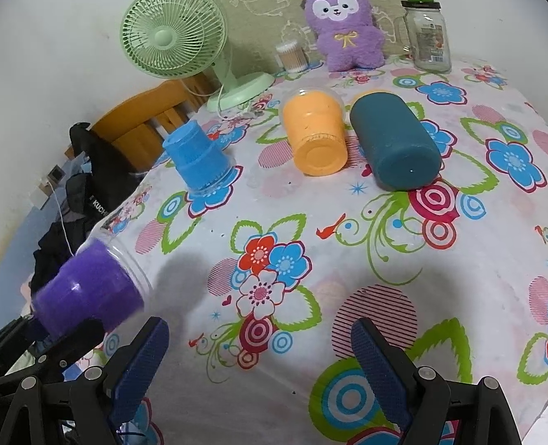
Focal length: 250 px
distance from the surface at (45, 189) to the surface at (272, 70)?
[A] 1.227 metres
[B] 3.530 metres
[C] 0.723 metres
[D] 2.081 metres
[A]
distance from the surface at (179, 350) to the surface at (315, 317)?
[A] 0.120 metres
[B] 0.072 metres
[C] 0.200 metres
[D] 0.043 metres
[A]
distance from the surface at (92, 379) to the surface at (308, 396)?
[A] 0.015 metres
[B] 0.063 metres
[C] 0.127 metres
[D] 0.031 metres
[C]
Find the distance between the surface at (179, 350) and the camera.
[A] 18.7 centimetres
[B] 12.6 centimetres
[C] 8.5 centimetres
[A]
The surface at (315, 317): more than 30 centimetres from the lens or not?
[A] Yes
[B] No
[B]
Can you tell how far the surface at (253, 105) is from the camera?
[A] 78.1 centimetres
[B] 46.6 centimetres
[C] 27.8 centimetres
[B]
